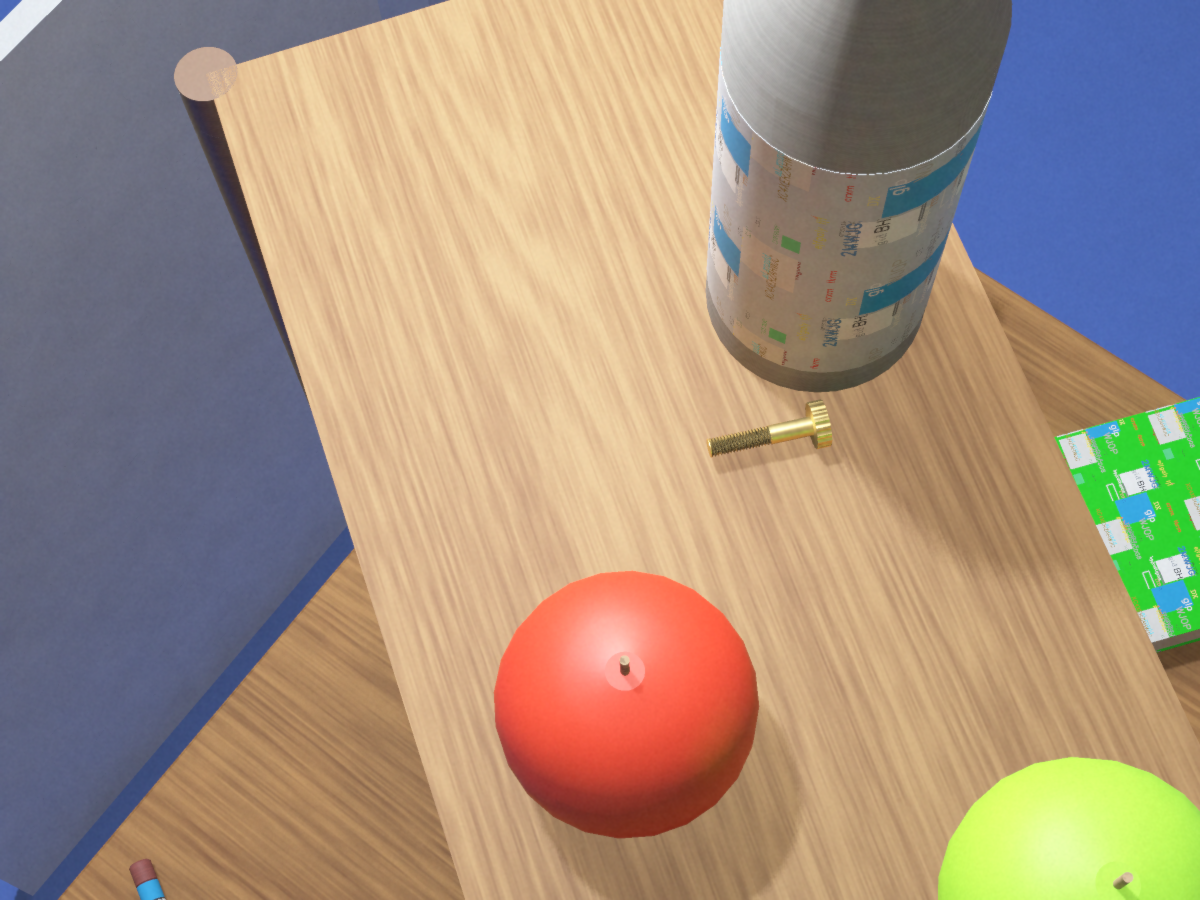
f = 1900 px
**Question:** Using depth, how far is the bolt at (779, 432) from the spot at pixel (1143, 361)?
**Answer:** 178 cm

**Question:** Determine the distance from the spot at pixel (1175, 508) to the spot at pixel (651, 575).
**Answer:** 70 cm

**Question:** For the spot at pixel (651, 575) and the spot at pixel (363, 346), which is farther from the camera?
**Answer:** the spot at pixel (363, 346)

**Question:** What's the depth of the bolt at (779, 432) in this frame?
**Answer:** 56 cm

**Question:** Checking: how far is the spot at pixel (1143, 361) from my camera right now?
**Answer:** 224 cm

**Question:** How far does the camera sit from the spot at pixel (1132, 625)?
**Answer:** 55 cm

